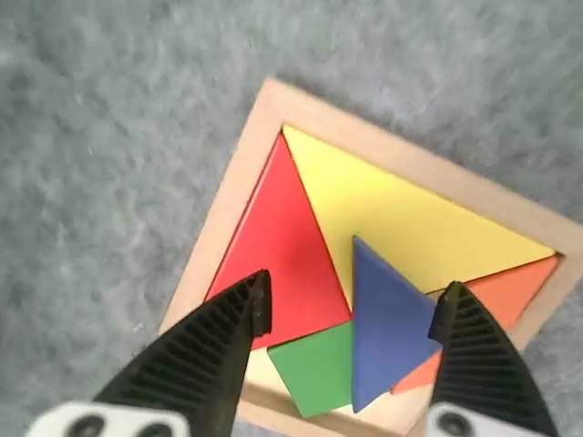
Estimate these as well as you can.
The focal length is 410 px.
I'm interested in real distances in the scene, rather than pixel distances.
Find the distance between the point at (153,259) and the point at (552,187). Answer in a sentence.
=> Taking depth into account, the point at (153,259) and the point at (552,187) are 0.140 m apart.
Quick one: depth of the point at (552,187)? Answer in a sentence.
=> The distance from the camera to the point at (552,187) comes out to 0.140 m.
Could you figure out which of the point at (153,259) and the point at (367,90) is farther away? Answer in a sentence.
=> Of the point at (153,259) and the point at (367,90), the one with the larger depth is the point at (153,259).
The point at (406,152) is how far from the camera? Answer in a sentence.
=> Measured from the camera, the point at (406,152) is 0.127 m away.
